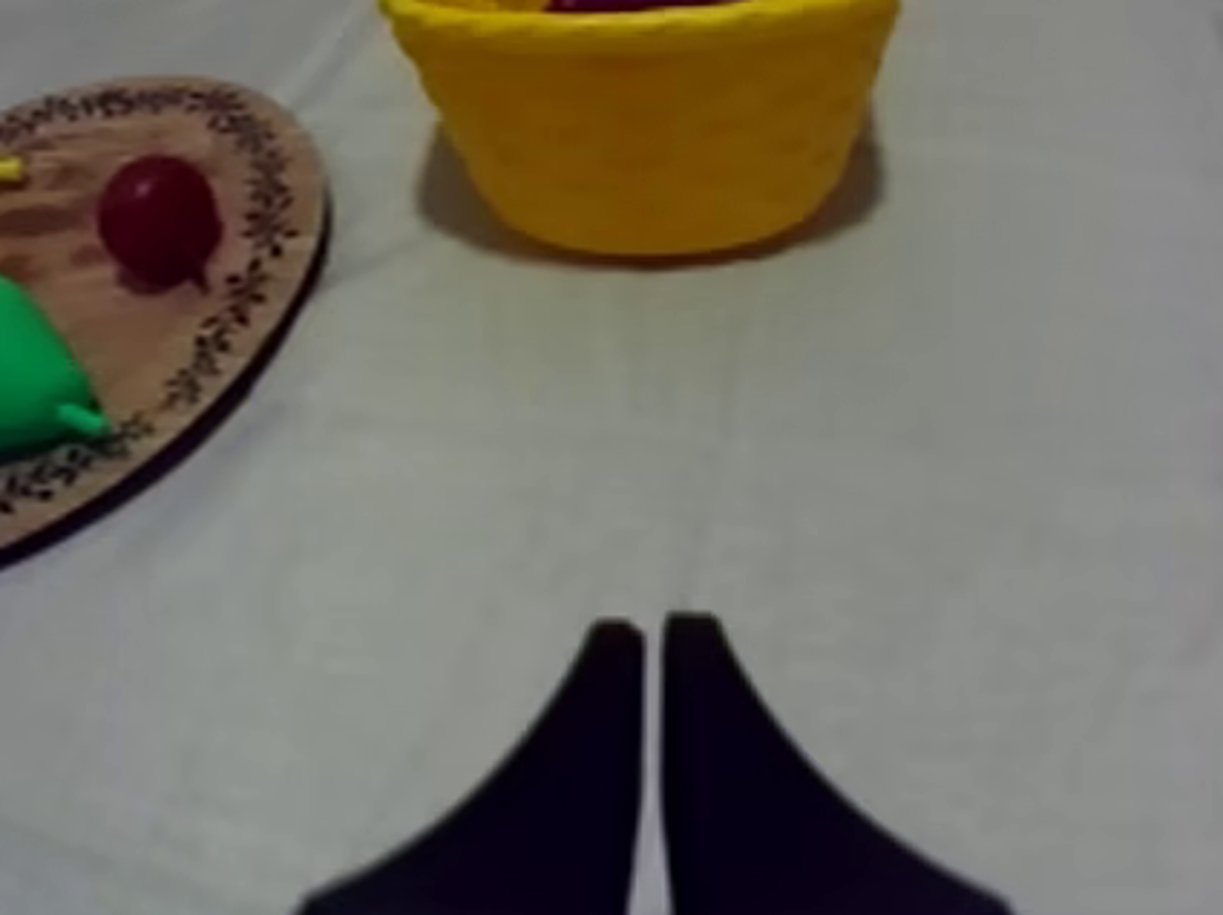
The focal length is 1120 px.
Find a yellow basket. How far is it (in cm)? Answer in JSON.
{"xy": [646, 110], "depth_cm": 34.3}
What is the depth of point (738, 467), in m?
0.338
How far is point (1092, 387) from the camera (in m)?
0.359
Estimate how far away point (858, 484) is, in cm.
33.2
